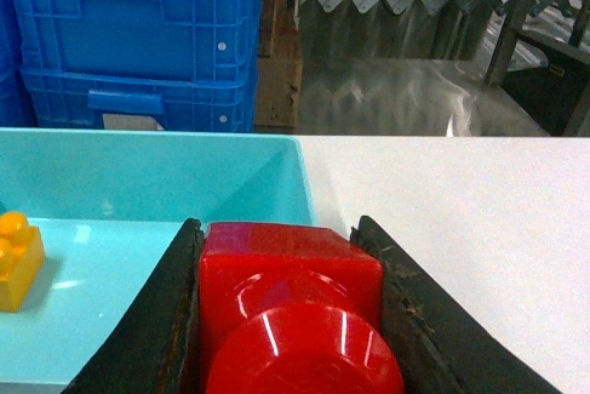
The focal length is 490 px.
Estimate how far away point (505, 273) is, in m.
0.45
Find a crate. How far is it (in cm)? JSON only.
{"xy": [106, 16], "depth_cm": 61.7}
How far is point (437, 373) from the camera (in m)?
0.07
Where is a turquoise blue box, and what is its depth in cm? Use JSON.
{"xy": [108, 195], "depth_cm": 46.0}
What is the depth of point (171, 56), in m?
0.64
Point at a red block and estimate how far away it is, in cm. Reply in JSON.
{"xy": [295, 347], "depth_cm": 6.4}
